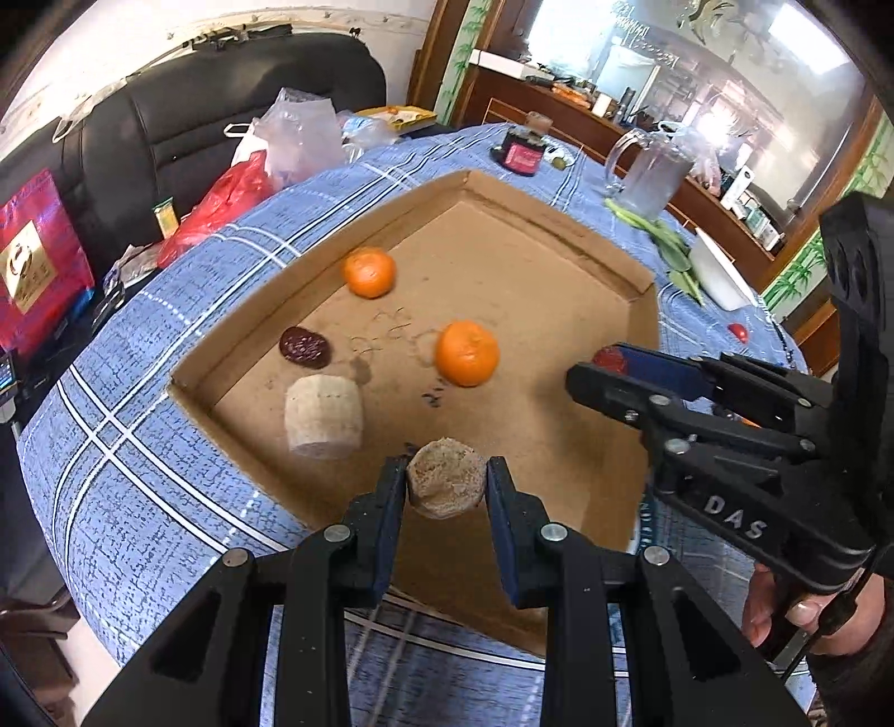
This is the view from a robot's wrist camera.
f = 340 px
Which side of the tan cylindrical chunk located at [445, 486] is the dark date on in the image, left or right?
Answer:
Left.
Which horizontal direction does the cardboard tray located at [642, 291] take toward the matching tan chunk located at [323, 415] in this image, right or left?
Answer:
Left.
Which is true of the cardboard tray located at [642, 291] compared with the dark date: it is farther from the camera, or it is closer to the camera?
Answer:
Farther.
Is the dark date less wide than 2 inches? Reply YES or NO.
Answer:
YES.
